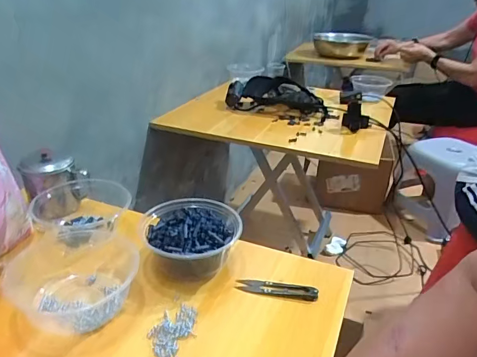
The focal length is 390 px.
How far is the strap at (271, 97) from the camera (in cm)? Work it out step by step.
Endpoints: (225, 97), (329, 112)
Physical span: about 31.9 cm
Apparent span = sqrt((329 - 225)^2 + (112 - 97)^2) = 105 px
Depth = focal length * physical span / apparent span = 390 * 31.9 / 105 = 118.5 cm
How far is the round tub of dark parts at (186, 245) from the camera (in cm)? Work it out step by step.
Endpoints: (143, 233), (242, 233)
Physical span: about 13.4 cm
Apparent span = 242 - 143 = 99 px
Depth = focal length * physical span / apparent span = 390 * 13.4 / 99 = 52.8 cm
